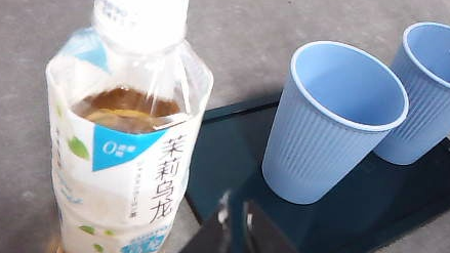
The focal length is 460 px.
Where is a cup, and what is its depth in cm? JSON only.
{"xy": [343, 99], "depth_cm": 35.9}
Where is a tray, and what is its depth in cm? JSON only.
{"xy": [384, 200], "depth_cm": 39.4}
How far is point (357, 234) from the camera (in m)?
0.364
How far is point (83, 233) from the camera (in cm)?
21.4
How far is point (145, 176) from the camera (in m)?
0.181
